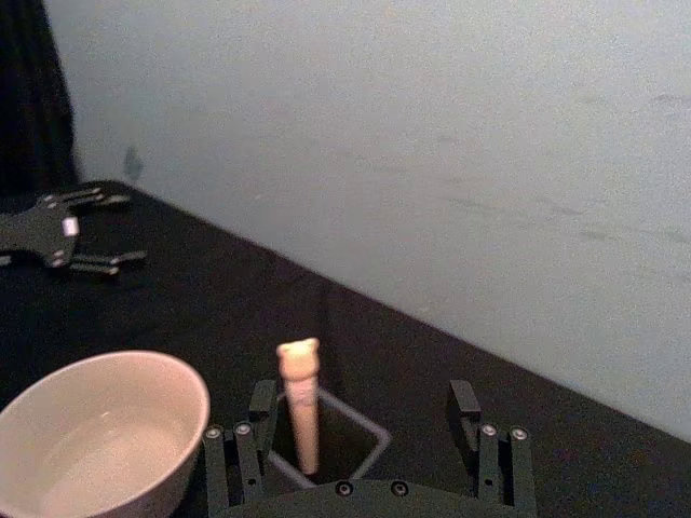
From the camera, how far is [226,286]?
1.829 feet

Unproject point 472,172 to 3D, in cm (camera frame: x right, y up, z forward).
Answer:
(13.2, 8.9, 43.3)

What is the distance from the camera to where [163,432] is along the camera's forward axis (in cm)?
33.6

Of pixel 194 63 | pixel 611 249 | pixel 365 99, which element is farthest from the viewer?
pixel 194 63

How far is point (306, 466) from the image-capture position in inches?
9.71

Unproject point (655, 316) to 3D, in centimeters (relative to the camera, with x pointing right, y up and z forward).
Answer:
(28.3, -5.2, 38.1)

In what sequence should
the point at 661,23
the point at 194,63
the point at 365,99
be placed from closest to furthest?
1. the point at 661,23
2. the point at 365,99
3. the point at 194,63

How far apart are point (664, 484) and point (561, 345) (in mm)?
137

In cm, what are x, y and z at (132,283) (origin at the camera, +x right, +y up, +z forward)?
(-27.3, -3.1, 54.9)

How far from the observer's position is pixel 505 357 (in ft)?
1.591

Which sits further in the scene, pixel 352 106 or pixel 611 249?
pixel 352 106

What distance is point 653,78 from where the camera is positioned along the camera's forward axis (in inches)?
12.75

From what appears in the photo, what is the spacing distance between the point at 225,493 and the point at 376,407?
30.8cm

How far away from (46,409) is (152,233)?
40.6 cm

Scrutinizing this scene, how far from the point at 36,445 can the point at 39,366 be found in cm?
14.8

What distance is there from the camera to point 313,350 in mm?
232

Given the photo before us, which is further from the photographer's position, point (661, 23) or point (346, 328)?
point (346, 328)

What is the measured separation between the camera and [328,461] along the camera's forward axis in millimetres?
261

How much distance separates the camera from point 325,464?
264 millimetres

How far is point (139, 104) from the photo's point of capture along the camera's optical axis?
72.8 centimetres

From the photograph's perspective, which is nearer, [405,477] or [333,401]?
[333,401]

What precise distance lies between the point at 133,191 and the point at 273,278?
41.5cm

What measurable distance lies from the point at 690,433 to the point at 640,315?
0.126 m
